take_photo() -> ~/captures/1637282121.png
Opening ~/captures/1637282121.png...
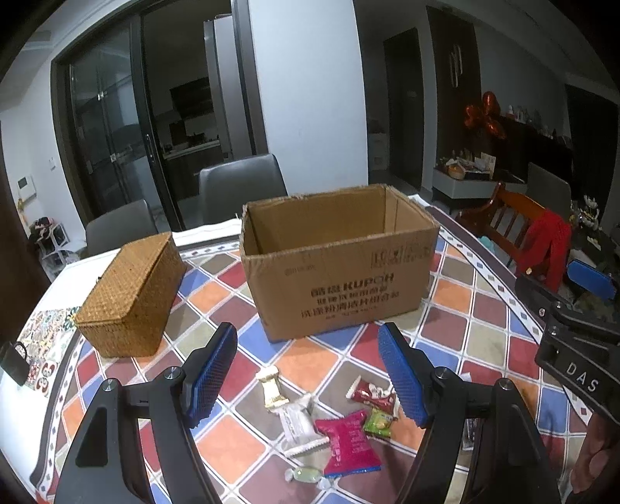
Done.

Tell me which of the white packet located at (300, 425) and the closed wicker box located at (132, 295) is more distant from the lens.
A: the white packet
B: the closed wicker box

B

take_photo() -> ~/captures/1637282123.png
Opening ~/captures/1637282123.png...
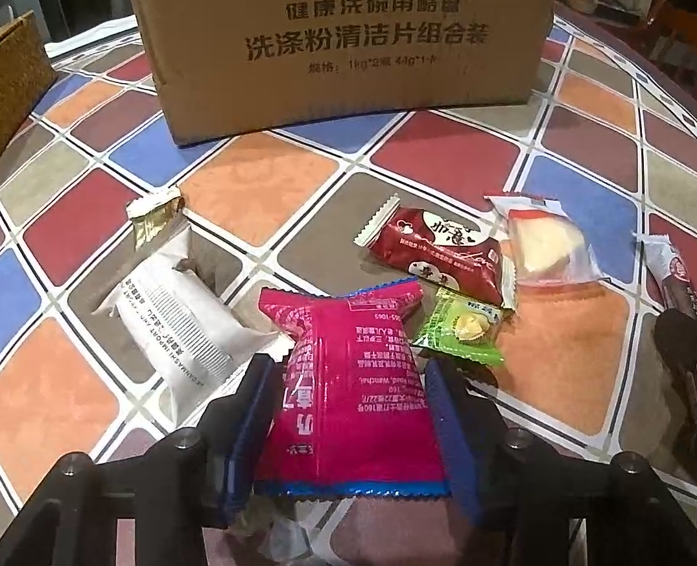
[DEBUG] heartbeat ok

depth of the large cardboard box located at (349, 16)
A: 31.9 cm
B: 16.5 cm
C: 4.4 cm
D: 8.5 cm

B

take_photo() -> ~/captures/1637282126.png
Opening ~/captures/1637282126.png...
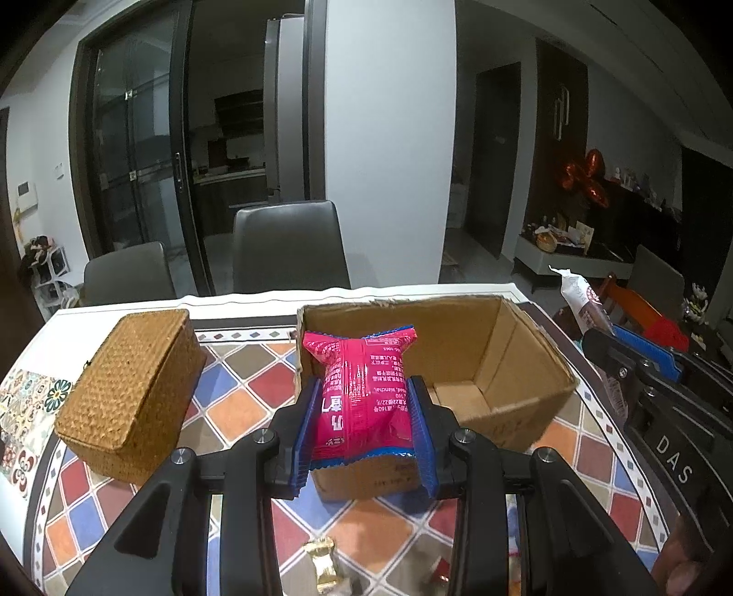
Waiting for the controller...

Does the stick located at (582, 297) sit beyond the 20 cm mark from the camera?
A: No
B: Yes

A

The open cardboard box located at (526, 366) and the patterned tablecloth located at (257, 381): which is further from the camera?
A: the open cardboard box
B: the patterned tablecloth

B

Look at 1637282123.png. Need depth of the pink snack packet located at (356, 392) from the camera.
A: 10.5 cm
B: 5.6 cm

A

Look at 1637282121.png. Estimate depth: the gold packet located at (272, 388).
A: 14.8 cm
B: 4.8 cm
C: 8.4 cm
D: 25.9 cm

D

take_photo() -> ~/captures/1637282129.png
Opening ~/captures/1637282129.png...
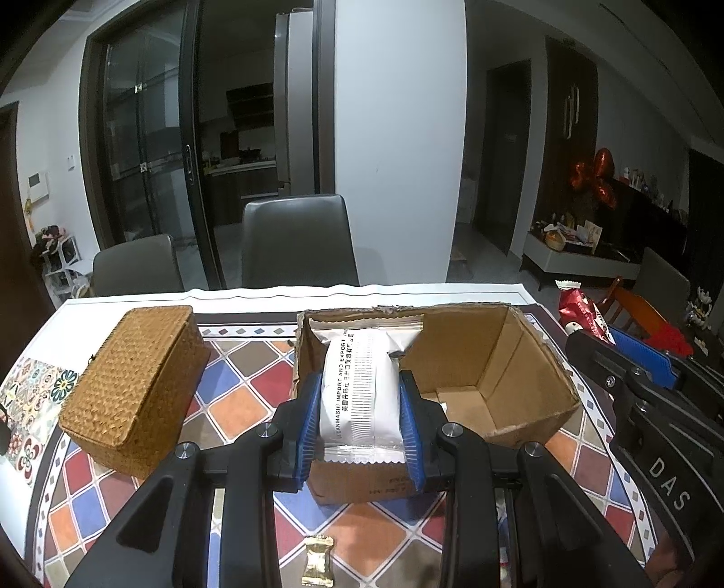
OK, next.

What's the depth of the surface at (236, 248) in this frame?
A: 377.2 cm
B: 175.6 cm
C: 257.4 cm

C

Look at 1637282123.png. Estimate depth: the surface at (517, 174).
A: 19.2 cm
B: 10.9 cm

A

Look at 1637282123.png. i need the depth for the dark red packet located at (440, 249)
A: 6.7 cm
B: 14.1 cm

B

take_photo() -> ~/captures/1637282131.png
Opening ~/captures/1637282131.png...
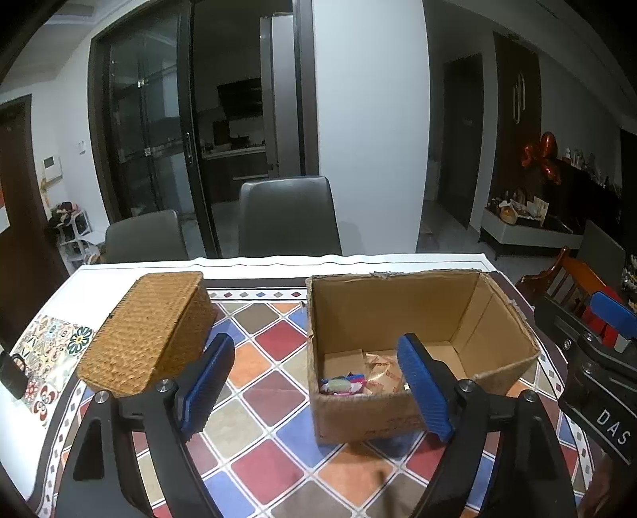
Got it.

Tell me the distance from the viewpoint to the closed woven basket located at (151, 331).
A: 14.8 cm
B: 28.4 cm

B

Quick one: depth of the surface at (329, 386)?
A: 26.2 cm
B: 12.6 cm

A

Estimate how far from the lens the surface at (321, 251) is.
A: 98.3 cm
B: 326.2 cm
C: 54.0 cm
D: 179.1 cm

A

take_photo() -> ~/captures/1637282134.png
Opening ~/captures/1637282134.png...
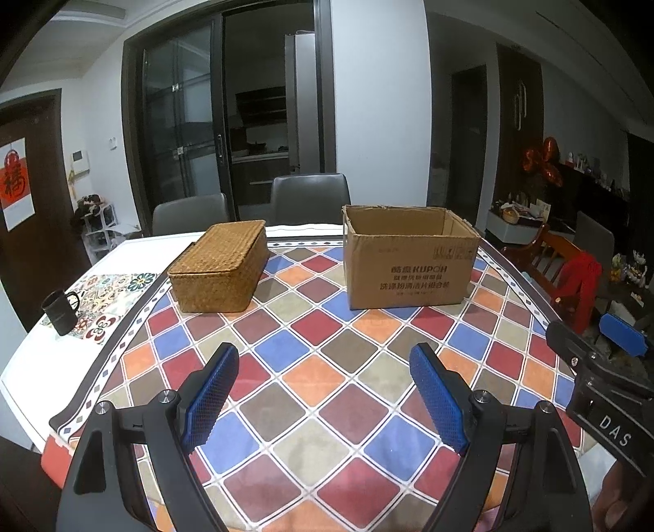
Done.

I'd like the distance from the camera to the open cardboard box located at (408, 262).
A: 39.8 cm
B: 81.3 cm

A

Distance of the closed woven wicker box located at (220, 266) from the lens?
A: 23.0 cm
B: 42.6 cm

B

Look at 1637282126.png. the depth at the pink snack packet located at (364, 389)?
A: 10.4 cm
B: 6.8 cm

A

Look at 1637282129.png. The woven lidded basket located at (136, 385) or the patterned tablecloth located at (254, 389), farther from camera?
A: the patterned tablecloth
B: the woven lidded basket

A

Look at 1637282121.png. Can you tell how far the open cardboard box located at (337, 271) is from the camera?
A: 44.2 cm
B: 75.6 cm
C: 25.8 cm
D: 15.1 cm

C

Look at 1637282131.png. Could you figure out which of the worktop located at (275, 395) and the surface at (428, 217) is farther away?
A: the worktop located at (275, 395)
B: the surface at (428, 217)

B

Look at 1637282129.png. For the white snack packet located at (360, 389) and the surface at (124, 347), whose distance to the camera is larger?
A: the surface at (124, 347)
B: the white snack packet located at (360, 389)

A

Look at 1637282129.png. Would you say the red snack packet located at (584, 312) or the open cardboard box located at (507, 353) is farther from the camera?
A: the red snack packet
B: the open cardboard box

B

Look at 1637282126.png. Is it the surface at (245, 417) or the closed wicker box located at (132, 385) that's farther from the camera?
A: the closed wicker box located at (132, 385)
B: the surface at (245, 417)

B

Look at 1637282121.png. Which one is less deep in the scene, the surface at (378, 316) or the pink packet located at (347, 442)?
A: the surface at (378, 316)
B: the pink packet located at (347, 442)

B

